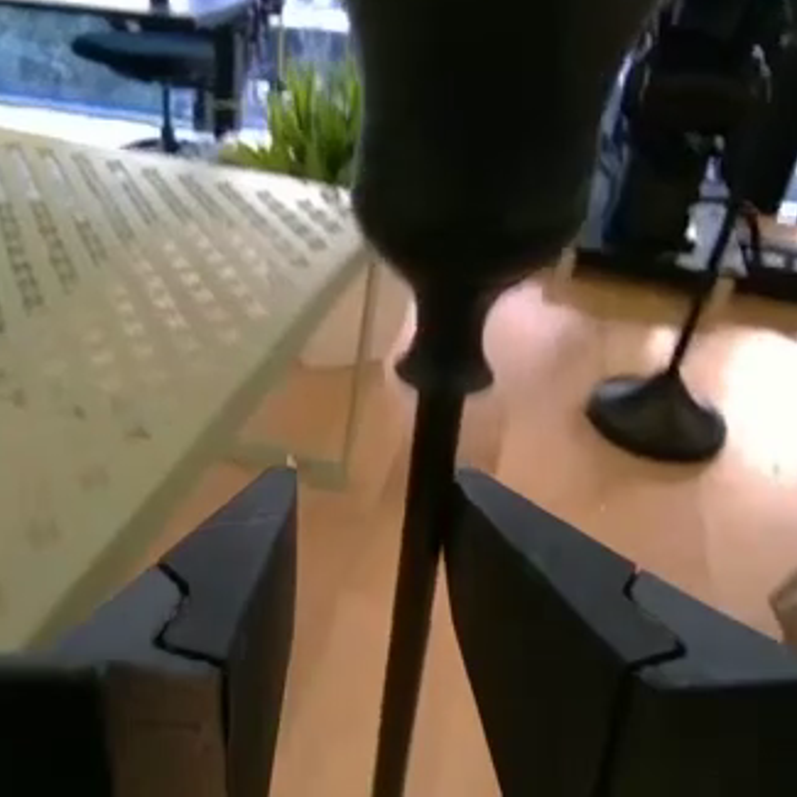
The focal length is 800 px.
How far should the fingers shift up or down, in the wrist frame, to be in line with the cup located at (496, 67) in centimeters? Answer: up 5.6 cm
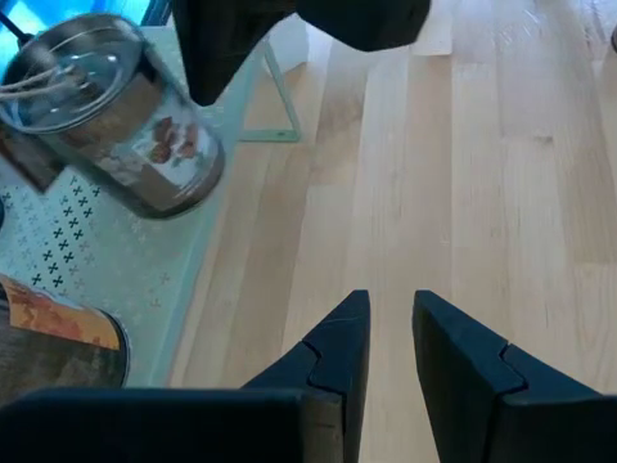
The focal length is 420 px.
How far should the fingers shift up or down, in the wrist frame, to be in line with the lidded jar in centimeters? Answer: up 4.2 cm
